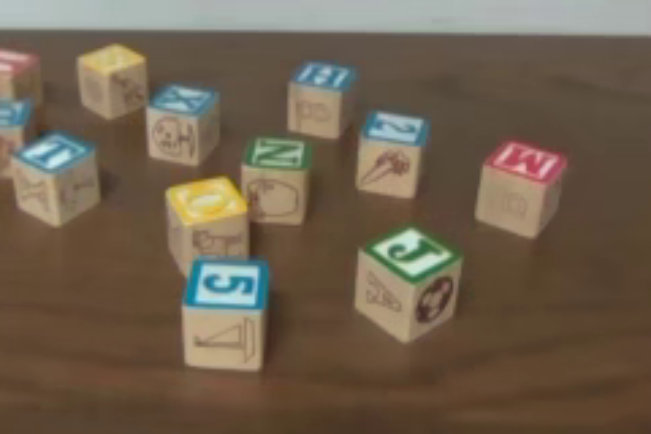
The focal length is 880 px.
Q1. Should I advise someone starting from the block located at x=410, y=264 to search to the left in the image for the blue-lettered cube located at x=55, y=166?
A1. yes

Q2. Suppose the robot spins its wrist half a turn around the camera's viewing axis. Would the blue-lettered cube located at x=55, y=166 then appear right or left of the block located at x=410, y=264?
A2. right

